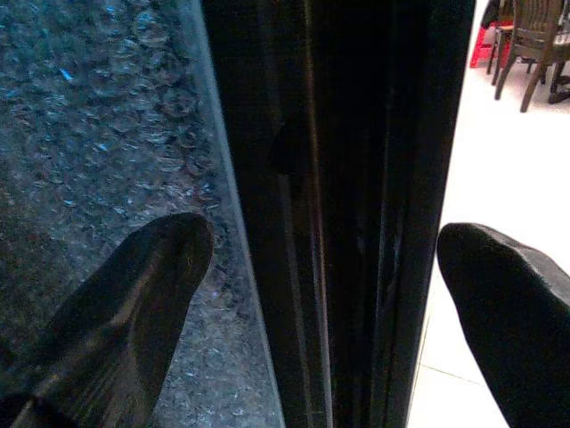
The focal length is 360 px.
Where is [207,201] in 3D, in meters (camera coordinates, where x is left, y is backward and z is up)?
(0.026, -0.120, 0.003)

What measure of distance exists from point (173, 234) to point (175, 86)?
0.144ft

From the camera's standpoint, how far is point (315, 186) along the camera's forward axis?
0.10 m

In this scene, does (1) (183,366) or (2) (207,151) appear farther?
(1) (183,366)

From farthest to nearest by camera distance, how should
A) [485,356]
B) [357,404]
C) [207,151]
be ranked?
[357,404] > [207,151] > [485,356]

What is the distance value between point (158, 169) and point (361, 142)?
63mm

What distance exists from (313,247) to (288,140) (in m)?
0.04

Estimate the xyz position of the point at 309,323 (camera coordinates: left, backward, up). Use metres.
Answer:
(-0.010, -0.143, -0.045)

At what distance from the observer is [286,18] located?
0.270ft

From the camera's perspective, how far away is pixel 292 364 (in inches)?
6.41

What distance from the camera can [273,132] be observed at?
9.8 centimetres

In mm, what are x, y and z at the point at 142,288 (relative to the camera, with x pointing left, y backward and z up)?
(25, -63, -14)

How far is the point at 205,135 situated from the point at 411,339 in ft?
0.34

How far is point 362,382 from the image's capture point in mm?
154

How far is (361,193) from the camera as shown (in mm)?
104

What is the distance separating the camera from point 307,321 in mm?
143

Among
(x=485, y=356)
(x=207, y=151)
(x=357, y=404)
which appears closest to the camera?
(x=485, y=356)

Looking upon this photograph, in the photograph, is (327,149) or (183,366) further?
(183,366)

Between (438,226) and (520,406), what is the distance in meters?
0.05

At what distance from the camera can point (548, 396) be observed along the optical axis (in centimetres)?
6.3

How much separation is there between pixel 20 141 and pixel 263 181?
8.8 cm

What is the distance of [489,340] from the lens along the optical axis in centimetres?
7.8
